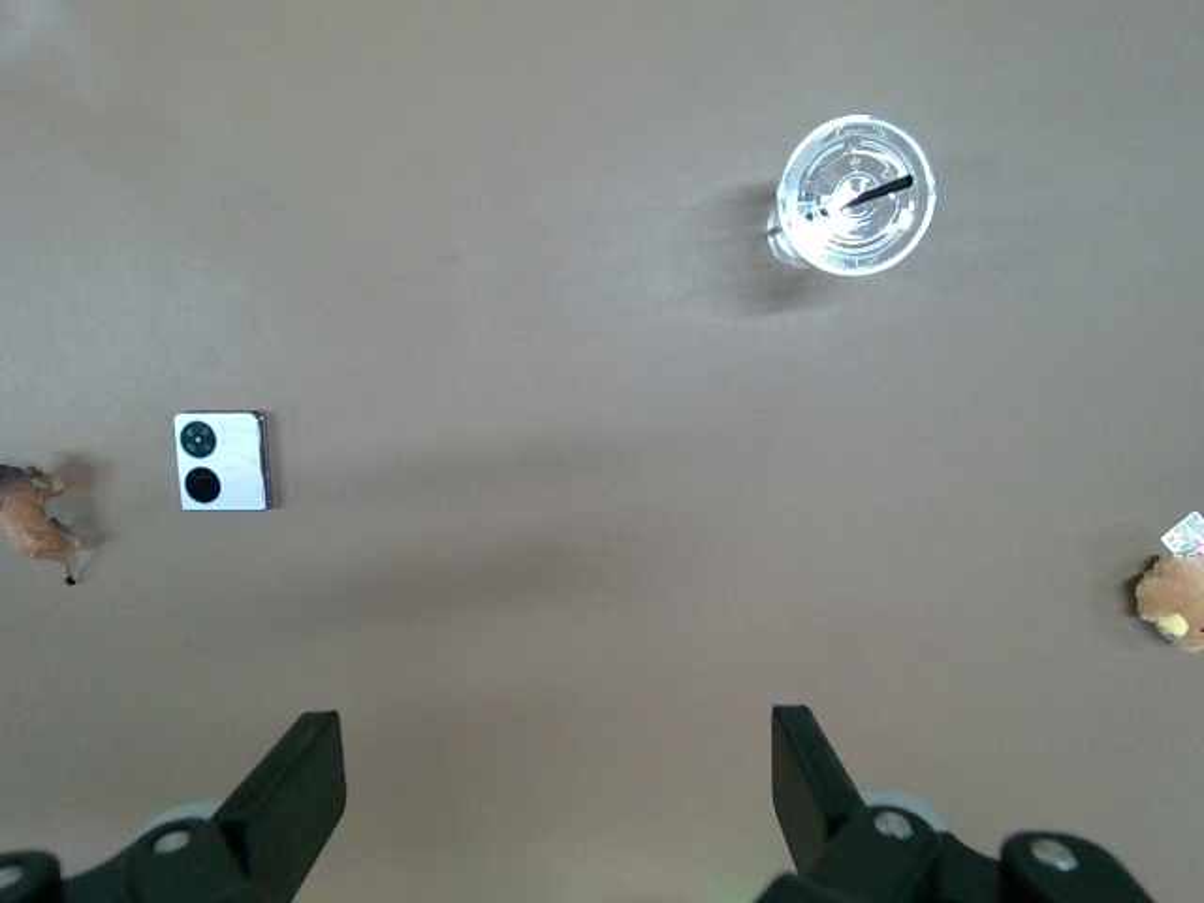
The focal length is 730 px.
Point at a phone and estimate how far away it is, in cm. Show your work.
Position in the image: (224, 461)
Opposite edges: (221, 413), (225, 511)
Size in pixels = sqrt((225 - 221)**2 + (511 - 413)**2) = 98 px
True size ~ 8.5 cm
Depth = focal length * true size / size in pixels = 730 * 8.5 / 98 = 63.3 cm
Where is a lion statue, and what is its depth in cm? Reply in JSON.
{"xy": [32, 523], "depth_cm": 62.3}
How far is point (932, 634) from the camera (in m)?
0.638
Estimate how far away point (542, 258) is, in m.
0.601
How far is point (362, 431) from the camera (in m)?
0.631
